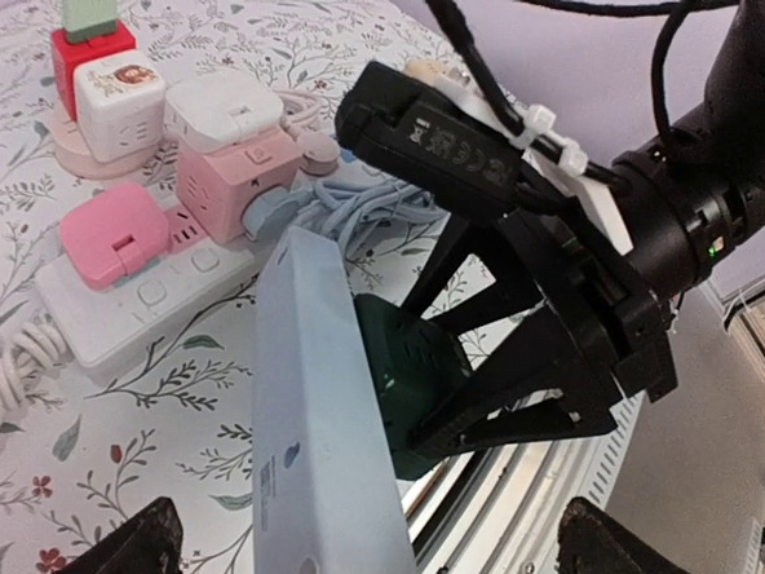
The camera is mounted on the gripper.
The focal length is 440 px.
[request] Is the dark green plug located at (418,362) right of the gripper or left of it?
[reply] It's right for the dark green plug located at (418,362).
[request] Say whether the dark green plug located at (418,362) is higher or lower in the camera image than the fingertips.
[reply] In the camera image, the dark green plug located at (418,362) appears higher than the fingertips.
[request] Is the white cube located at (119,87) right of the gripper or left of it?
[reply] It's left for the white cube located at (119,87).
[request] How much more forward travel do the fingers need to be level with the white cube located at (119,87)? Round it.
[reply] It's 21 cm.
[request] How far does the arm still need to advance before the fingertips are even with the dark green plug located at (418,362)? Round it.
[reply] Around 8 cm forward.
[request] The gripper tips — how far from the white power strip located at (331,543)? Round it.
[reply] Around 1 cm, I'd say.
